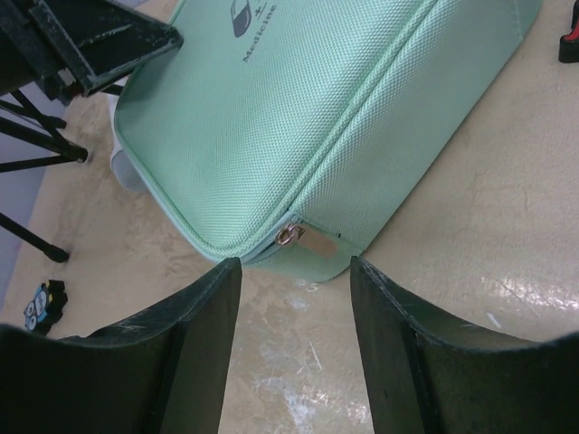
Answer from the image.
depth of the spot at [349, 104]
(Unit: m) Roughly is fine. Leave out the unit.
0.16
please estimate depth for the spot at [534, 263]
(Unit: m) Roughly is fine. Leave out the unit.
0.19
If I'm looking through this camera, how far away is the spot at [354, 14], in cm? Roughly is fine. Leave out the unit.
17
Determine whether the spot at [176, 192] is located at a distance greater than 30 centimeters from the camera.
No.
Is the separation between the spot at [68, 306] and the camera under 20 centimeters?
No.
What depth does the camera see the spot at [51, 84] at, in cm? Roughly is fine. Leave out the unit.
23
